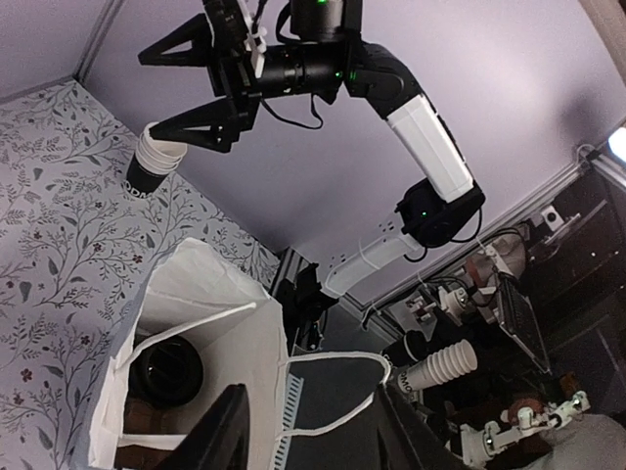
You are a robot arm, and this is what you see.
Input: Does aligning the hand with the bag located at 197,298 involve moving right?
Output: no
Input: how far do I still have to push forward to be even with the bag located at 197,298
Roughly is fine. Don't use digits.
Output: twenty centimetres
